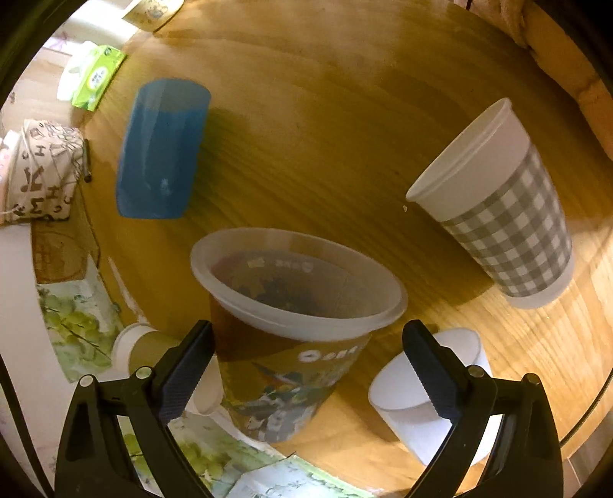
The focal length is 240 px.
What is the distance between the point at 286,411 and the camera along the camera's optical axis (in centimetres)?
8.8

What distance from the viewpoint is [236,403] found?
0.092 m

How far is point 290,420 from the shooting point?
94 mm

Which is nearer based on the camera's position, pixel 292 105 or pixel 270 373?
pixel 270 373

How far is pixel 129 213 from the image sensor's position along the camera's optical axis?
0.122 meters

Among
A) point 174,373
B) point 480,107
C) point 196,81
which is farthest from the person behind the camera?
point 196,81

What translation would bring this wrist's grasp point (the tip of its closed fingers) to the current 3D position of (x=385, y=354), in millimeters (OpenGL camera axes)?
(50, -27, -3)

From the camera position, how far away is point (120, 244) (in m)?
0.205

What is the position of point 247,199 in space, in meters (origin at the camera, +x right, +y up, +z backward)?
(-0.040, 0.038, -0.152)

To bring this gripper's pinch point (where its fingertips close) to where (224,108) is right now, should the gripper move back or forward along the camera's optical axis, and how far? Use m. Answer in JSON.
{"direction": "forward", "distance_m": 0.022}

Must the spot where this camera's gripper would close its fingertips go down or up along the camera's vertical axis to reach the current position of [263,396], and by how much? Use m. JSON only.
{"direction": "down", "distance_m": 0.022}

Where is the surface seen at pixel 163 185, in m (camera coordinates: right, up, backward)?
(-0.090, 0.044, -0.123)

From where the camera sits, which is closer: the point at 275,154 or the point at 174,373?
the point at 174,373

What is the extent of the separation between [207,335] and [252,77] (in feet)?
0.607

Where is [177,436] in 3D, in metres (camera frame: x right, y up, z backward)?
(-0.150, -0.210, -0.182)

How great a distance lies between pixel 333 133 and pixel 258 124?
2.19 inches

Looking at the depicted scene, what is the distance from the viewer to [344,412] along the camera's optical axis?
0.145 metres

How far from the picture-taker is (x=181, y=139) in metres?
0.123

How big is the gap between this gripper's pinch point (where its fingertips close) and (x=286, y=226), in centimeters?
5.7

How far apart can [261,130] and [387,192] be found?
95mm

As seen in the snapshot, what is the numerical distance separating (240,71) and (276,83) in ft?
0.144

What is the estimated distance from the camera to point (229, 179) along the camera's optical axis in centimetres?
15.5

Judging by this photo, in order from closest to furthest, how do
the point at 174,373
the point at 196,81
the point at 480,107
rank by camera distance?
the point at 174,373 < the point at 480,107 < the point at 196,81

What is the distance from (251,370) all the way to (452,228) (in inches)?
3.79

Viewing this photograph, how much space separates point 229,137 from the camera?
0.153 metres

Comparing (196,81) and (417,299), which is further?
(196,81)

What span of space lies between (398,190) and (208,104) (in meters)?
0.146
